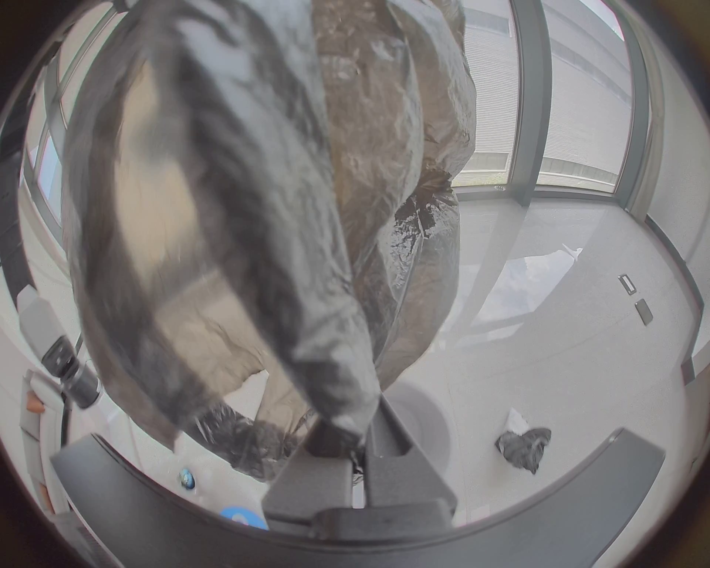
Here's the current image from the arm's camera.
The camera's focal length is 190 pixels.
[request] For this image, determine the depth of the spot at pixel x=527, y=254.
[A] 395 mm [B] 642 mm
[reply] [B]
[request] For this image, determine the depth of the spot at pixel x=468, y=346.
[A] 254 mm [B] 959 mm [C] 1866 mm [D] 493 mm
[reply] [D]
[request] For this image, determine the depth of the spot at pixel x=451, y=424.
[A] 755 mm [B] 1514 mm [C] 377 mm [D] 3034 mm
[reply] [C]
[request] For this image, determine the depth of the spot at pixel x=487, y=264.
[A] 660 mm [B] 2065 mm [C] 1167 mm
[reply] [A]
